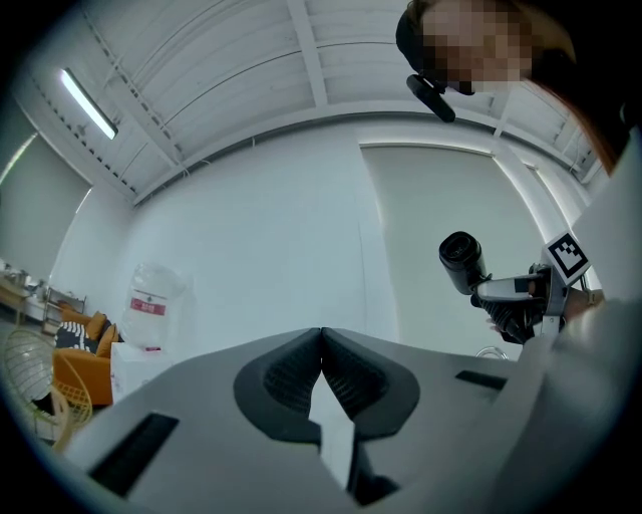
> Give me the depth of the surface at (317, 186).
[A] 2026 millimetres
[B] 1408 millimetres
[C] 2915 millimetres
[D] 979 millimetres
[D]
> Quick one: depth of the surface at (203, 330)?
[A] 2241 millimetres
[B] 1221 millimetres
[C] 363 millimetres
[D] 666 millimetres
[D]
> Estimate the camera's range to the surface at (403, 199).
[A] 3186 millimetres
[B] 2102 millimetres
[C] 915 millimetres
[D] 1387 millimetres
[C]
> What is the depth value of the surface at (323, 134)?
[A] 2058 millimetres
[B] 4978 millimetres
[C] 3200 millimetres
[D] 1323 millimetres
[D]
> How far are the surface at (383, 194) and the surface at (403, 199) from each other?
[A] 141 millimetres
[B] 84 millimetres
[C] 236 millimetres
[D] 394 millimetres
[A]
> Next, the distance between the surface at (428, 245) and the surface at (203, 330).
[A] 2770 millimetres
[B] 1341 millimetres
[B]
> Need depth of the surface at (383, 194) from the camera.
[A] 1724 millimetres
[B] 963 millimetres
[B]
